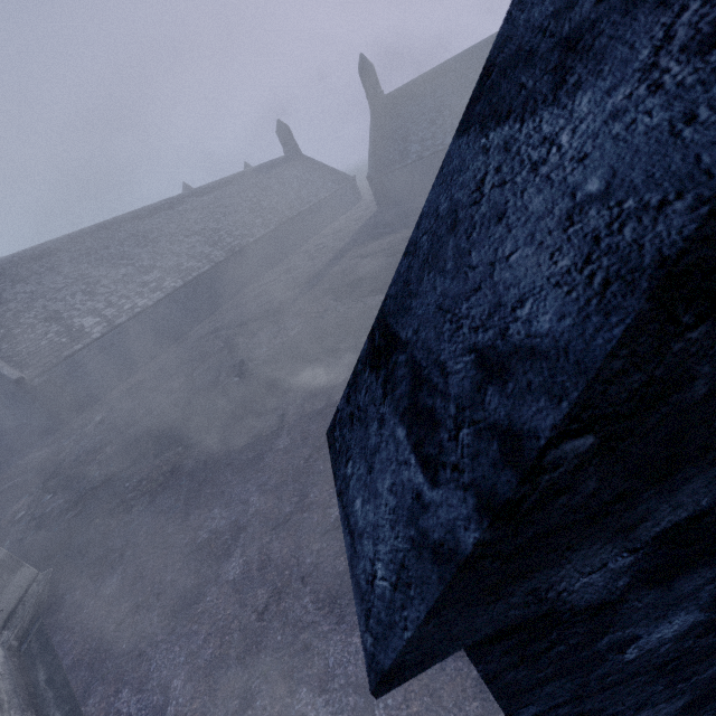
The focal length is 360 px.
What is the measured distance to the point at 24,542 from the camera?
433 inches

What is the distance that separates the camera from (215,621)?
619 cm

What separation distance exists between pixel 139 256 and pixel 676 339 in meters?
32.1

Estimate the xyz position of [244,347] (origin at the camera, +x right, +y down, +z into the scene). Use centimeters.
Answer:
(-566, -53, 1784)

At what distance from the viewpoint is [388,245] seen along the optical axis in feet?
75.2

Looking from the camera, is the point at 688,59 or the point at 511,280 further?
the point at 511,280

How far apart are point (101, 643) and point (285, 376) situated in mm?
8224

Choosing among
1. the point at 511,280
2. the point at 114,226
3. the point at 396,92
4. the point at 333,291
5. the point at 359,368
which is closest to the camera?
the point at 511,280

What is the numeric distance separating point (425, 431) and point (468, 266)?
0.99 feet

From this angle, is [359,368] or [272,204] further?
[272,204]

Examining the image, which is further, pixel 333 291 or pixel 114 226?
pixel 114 226

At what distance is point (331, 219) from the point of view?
43875 mm

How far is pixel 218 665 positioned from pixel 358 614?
6853 mm

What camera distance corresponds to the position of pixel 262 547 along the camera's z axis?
7094mm

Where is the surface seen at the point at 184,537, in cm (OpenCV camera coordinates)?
(-401, 414, 825)

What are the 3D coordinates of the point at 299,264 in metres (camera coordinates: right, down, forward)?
(-4.91, -7.81, 29.92)

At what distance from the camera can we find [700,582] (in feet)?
2.41

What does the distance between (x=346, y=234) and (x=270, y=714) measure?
1268 inches

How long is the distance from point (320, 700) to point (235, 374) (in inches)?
484

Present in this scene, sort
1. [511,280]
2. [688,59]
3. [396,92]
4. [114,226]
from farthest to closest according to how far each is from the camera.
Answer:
[396,92] → [114,226] → [511,280] → [688,59]

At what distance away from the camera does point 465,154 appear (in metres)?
0.77

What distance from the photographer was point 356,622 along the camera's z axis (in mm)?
5254

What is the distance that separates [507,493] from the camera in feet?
1.39
